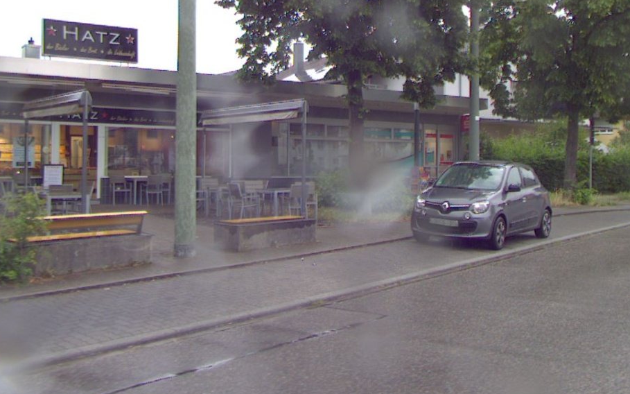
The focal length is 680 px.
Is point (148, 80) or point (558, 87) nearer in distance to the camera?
point (148, 80)

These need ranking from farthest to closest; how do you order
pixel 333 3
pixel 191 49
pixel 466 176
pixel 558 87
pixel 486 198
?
pixel 558 87 > pixel 333 3 > pixel 466 176 > pixel 486 198 > pixel 191 49

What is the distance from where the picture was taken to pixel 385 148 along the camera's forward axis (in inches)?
1082

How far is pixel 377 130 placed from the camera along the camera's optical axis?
27.1 m

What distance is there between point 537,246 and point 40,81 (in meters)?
14.1

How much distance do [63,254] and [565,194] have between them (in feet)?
63.4

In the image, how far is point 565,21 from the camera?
74.7 feet

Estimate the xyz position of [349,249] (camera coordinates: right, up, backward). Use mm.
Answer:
(556, -819, -11508)

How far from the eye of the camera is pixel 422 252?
12231 mm

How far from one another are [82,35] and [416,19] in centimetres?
930

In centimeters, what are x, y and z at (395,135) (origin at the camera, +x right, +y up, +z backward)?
(319, 239, -2766)

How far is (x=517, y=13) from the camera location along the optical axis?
22033mm

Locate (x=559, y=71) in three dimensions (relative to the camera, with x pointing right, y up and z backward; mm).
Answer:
(8154, 4072, -23366)

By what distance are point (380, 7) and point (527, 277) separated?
33.8 feet

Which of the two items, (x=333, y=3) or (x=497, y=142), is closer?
(x=333, y=3)

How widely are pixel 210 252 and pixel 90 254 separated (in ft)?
6.64

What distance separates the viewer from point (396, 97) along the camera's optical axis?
2586cm

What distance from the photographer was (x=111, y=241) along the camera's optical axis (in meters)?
9.19

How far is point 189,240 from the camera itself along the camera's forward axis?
34.2ft

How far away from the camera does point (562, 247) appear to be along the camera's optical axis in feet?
40.4

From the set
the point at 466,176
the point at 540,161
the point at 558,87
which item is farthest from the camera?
the point at 540,161

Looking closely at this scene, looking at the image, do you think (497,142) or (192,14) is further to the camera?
(497,142)

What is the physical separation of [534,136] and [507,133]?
1.83 metres
